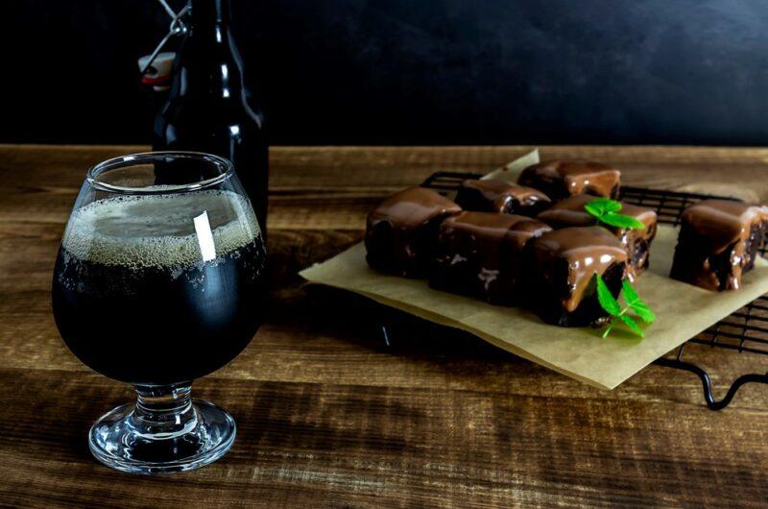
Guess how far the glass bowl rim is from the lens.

23.2 in.

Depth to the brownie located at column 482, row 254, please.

28.1 in.

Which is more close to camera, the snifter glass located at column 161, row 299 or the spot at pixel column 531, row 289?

The snifter glass located at column 161, row 299.

